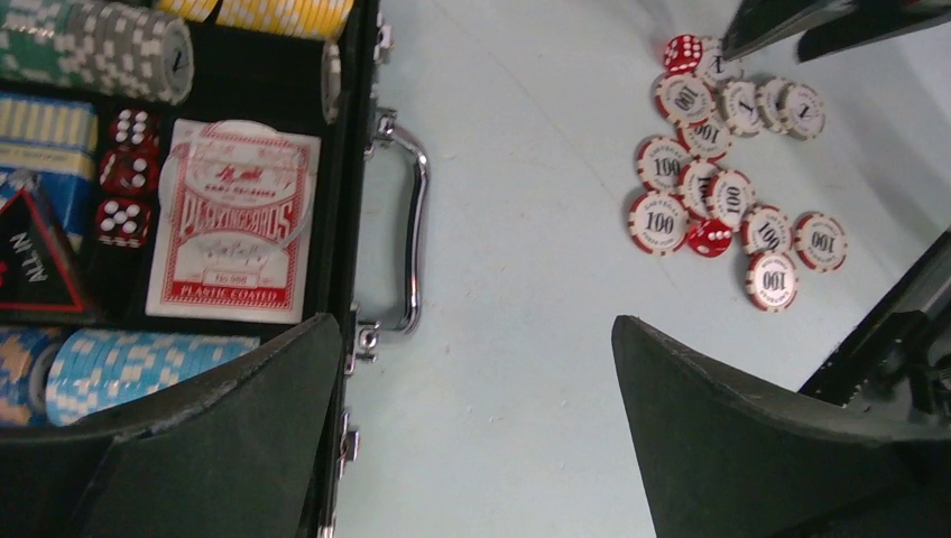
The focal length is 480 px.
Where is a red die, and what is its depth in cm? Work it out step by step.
Location: (123, 215)
Endpoints: (119, 246), (125, 198)
Apparent size = sqrt((125 - 119)^2 + (246 - 198)^2) = 48 px
Actual size ≈ 2.1 cm
Depth = focal length * actual size / apparent size = 480 * 2.1 / 48 = 21.0 cm
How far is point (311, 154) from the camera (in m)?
0.230
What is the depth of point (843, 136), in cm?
33.9
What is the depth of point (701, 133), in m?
0.311
